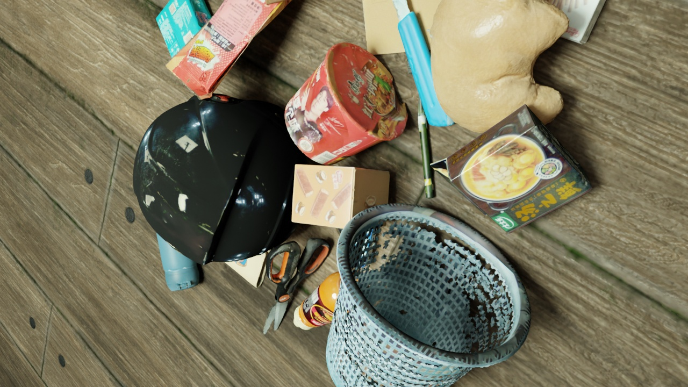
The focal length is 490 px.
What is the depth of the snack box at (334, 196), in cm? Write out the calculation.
Endpoints: (292, 195), (388, 201)
Actual span ≈ 12.7 cm
Span in the image = sqrt((388 - 292)^2 + (201 - 195)^2) = 96 px
Distance from the camera = focal length * actual span / span in the image = 490 * 12.7 / 96 = 64.8 cm
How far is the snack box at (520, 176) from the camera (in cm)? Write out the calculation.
Endpoints: (431, 164), (590, 188)
Actual span ≈ 17.7 cm
Span in the image = sqrt((590 - 431)^2 + (188 - 164)^2) = 161 px
Distance from the camera = focal length * actual span / span in the image = 490 * 17.7 / 161 = 53.9 cm
